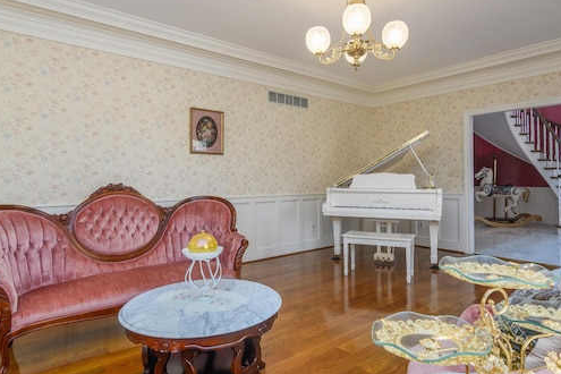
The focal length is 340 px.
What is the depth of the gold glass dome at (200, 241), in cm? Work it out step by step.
Edge pixels: (187, 245), (218, 245)
True size ≈ 18.4 cm
Apparent size = 218 - 187 = 31 px
Distance = focal length · true size / apparent size = 340 · 18.4 / 31 = 201.8 cm
